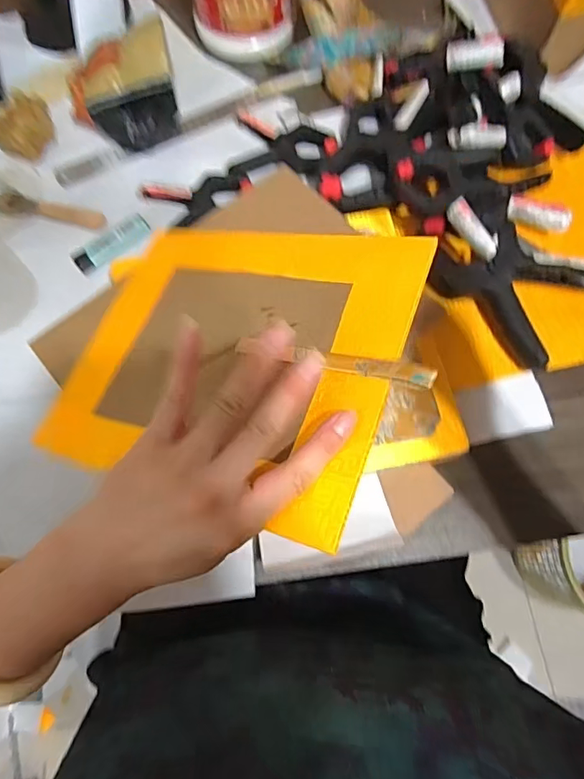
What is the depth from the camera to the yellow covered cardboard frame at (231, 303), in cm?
32.0
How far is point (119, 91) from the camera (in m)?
0.443
